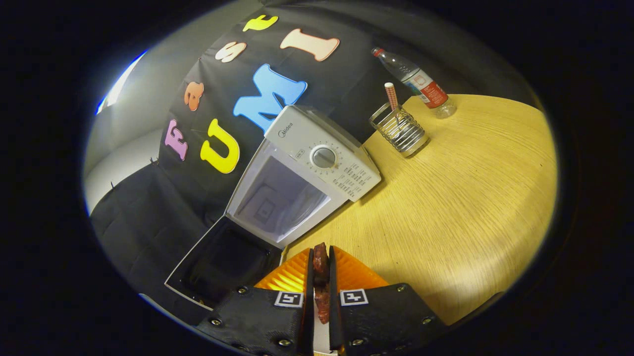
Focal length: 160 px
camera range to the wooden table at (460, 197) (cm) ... 15
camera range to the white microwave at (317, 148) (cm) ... 28
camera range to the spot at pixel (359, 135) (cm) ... 62
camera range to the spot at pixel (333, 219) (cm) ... 39
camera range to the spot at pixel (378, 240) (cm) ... 23
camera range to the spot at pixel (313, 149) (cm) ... 28
